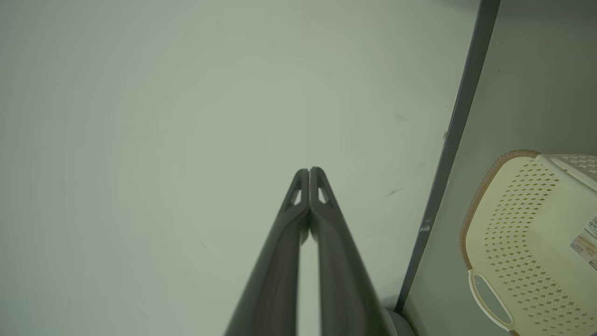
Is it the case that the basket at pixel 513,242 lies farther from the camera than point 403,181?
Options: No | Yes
No
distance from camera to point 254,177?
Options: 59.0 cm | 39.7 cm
59.0 cm
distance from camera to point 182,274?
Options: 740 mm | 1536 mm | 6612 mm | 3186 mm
740 mm
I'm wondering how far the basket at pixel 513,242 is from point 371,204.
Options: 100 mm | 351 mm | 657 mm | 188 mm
351 mm
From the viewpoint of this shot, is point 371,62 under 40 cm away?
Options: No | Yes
No
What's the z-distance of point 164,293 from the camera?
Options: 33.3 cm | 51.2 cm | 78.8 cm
78.8 cm
